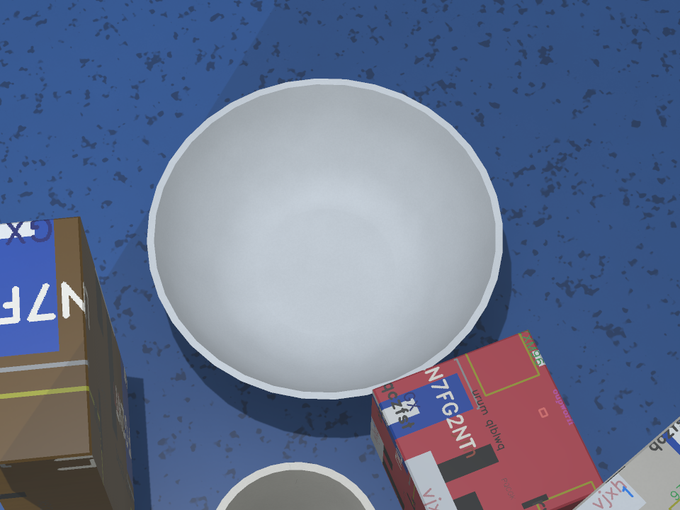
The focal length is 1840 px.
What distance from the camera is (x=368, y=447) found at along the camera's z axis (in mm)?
785

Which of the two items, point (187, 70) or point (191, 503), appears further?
point (187, 70)

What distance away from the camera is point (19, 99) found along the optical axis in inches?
33.76

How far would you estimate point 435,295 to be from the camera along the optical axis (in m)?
0.802

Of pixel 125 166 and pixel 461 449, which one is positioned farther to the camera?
pixel 125 166

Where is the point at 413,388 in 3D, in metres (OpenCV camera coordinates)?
(0.029, 0.053, 0.734)

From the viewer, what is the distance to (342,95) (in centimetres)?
81.4

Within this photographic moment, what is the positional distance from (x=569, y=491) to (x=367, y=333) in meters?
0.129

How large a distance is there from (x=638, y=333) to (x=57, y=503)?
28.0cm

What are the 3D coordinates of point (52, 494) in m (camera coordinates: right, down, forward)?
(-0.102, 0.085, 0.652)

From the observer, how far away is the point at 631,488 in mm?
574

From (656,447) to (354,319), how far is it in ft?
0.808

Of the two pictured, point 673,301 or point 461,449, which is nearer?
point 461,449

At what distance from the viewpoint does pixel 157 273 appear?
0.772 meters

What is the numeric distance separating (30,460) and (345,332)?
0.217 meters

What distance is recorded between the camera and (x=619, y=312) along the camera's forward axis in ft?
2.662

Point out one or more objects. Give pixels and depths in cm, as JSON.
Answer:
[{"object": "bowl", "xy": [324, 238], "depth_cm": 82.2}]

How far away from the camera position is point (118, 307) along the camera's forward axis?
2.667ft
